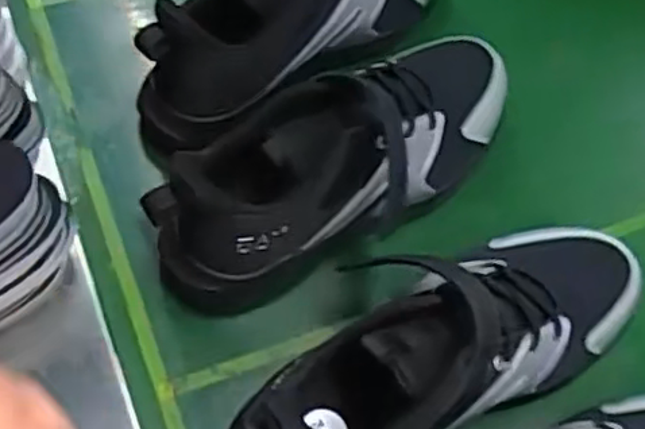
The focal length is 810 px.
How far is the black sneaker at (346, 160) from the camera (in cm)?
53.2
